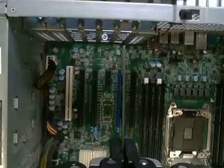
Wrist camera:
What's the distance to the processor socket at (186, 132) from the camera position?
A) 377 mm
B) 181 mm
A)
In this picture, how far from the camera is pixel (162, 113)?
A) 373 mm
B) 741 mm
C) 1045 mm
D) 525 mm
A)
hey which is further back, pixel (83, 50) or pixel (68, 23)
A) pixel (83, 50)
B) pixel (68, 23)
A)
